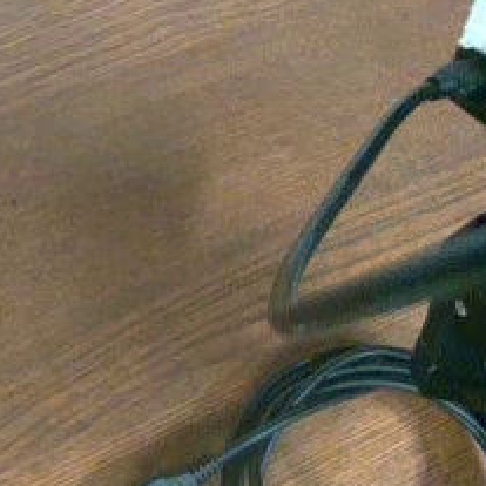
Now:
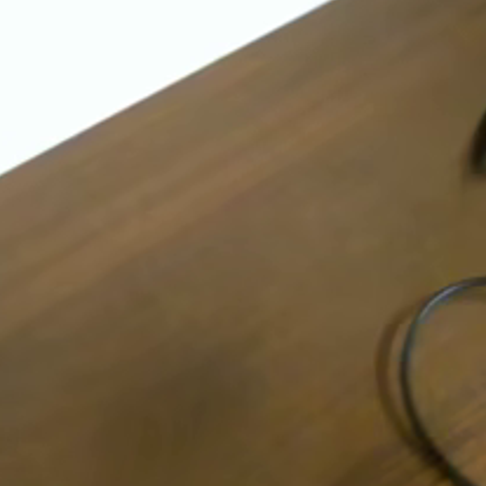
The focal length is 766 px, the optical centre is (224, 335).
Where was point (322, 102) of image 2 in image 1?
out of view
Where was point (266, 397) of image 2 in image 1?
[186, 130]
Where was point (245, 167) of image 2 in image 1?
out of view
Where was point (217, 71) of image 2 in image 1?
out of view
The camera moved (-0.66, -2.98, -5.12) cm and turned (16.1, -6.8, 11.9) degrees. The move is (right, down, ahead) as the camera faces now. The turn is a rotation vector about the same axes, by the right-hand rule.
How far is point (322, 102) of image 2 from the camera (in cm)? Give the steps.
In image 1: out of view, so can't triangulate
Depth by eye ≈ 63.2 cm
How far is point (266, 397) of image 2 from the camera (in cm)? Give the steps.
In image 1: (186, 130)
Lens distortion: small
Corrected for the turn = (186, 130) rotated by (-16.1, 6.8, -11.9) degrees = (259, 351)
Disparity in y = 351 - 397 = -46 px
Pixels from centre = 351 - 335 = 16 px
Depth = (focal length * move down - pixels from centre * move ahead) / disparity = (766 * (-2.98) - 16 * (-5.12)) / (-46) = (-2282.68 - (-81.92)) / (-46) = -2200.76 / (-46) = 47.8 cm
